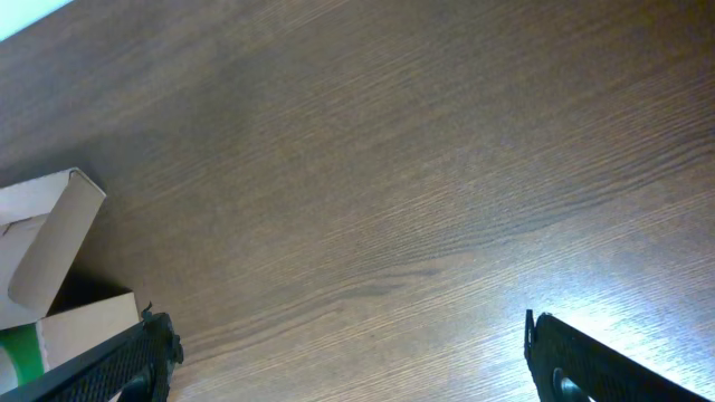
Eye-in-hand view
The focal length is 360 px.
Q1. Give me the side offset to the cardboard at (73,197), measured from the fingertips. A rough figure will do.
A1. 27cm to the left

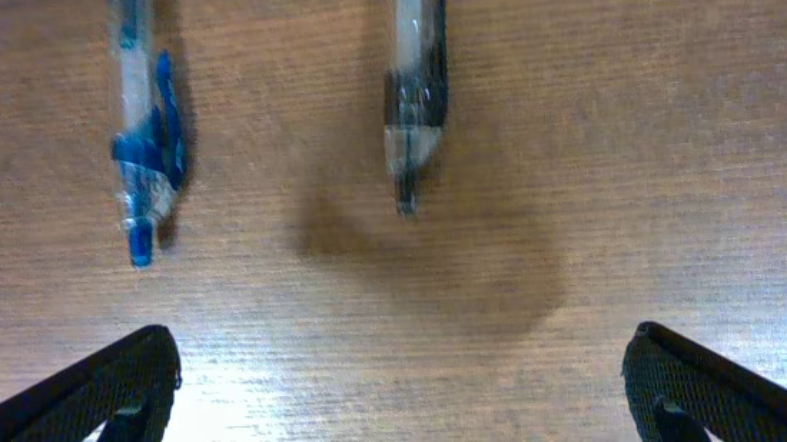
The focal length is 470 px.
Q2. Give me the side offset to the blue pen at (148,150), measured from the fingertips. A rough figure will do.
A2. 6cm to the left

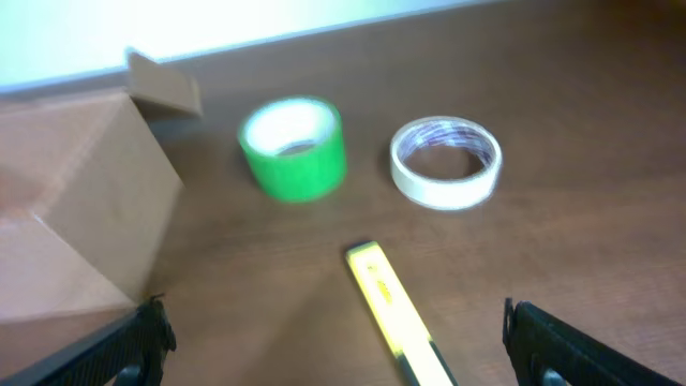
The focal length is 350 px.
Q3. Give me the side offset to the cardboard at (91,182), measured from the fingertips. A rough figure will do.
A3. 16cm to the left

